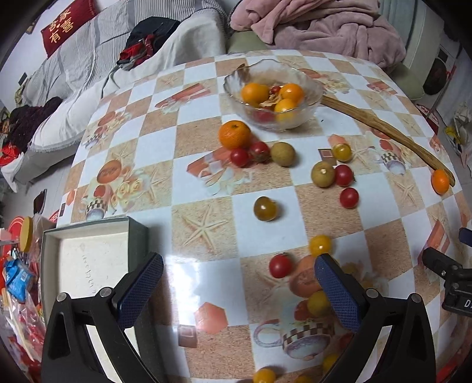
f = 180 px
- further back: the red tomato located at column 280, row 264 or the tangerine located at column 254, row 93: the tangerine
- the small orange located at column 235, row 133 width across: 36 millimetres
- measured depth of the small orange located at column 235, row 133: 186 millimetres
